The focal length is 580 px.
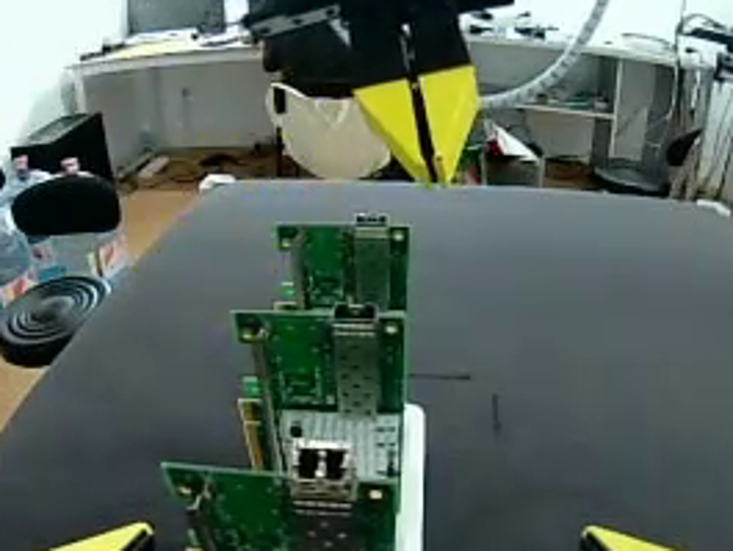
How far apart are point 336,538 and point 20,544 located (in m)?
0.250

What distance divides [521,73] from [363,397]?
2.732 metres

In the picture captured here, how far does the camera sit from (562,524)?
29.3cm

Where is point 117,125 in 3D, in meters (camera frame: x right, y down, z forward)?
(-1.347, -0.834, 2.902)

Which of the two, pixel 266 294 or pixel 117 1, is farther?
pixel 117 1

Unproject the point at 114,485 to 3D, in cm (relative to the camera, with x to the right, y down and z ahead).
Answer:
(-15.7, 12.8, 32.0)

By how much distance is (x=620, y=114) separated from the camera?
8.619 feet

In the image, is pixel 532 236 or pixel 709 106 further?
pixel 709 106

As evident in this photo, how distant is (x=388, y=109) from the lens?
0.657ft

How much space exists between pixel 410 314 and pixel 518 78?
2491 mm

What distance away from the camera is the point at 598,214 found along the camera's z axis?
647mm

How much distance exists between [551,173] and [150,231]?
195.8 centimetres

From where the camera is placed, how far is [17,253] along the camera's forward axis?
5.573ft

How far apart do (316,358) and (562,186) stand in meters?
2.711

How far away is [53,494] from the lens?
310 mm

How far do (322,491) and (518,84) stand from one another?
9.262 ft

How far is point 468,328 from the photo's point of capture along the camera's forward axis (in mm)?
460

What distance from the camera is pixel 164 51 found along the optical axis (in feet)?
8.146

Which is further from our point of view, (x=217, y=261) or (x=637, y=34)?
(x=637, y=34)

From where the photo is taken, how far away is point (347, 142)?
6.116ft

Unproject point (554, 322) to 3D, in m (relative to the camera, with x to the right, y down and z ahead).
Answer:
(0.156, 0.038, 0.465)

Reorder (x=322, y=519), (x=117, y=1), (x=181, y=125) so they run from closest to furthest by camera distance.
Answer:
(x=322, y=519) → (x=117, y=1) → (x=181, y=125)

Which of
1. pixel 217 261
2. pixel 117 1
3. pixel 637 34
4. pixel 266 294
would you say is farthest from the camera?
pixel 117 1
